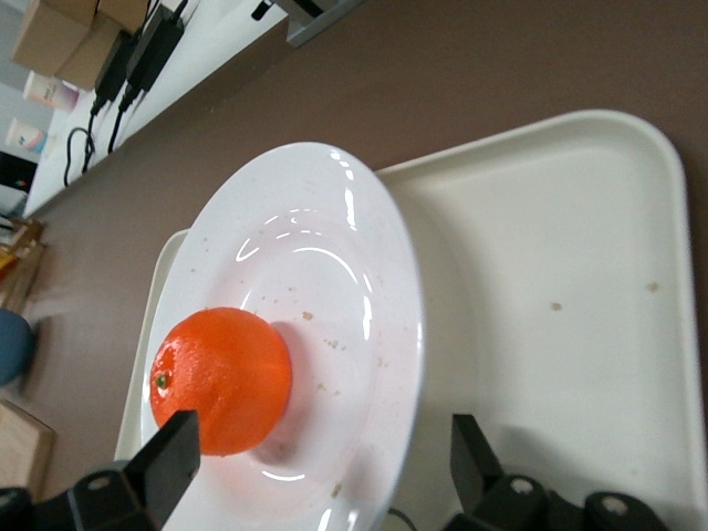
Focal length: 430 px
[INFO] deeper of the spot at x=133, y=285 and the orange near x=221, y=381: The spot at x=133, y=285.
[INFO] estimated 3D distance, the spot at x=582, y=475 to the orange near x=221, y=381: 14.8 centimetres.
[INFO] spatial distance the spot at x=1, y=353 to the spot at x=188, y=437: 66.1 centimetres.
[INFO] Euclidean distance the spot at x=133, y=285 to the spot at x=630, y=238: 44.2 centimetres.
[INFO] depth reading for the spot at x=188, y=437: 14.1 centimetres.
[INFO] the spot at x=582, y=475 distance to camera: 13.4 centimetres.
